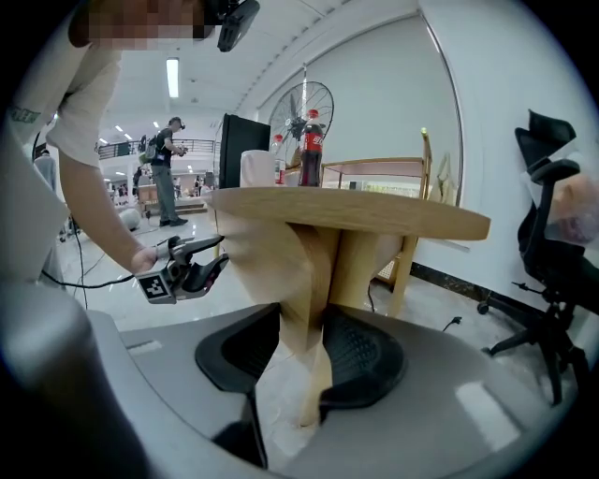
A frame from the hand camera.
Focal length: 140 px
Q: How do the tabletop located at (346, 210) and point (255, 185) compare, which is closer to the camera? Return JSON.
A: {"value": "tabletop located at (346, 210)"}
Q: Estimate the distance that separates point (255, 185) and the tabletop located at (346, 210). (in m) Return JSON.
A: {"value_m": 0.28}
Q: Of point (197, 141) and point (194, 224), which one is farther from the camera? Return JSON.
A: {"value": "point (197, 141)"}
Q: Say how far point (363, 198) is from point (200, 210). (in m) Return JSON.
A: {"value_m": 3.91}
